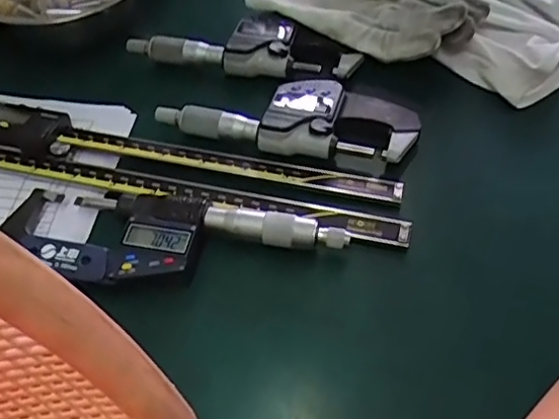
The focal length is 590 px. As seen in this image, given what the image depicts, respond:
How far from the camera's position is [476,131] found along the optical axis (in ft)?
1.304

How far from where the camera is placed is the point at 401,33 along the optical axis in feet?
1.259

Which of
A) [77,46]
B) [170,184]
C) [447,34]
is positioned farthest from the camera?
[77,46]

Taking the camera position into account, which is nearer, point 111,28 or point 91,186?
point 91,186

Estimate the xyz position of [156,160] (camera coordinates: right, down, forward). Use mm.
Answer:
(-73, -29, 347)

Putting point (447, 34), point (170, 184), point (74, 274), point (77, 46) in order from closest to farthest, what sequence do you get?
point (74, 274) < point (170, 184) < point (447, 34) < point (77, 46)

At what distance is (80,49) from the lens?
421 millimetres

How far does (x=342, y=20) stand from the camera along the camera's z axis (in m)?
0.393

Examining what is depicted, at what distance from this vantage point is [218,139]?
13.96 inches

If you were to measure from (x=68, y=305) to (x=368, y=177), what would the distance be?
20.8 cm

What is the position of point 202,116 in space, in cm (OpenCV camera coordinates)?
(-4.7, -5.6, 35.3)

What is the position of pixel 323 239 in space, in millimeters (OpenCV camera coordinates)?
(23, 15, 304)

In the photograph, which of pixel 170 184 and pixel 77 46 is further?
pixel 77 46

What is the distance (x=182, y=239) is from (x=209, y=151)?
0.242ft

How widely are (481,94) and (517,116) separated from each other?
0.096ft

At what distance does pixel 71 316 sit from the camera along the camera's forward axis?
172 mm

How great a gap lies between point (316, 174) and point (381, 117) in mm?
58

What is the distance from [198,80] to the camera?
40.1cm

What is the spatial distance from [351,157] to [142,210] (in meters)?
0.124

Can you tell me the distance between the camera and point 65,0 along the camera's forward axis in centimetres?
39.9

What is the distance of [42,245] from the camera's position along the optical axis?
12.13 inches

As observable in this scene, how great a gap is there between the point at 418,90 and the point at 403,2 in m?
0.059

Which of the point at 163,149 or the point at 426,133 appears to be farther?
the point at 426,133
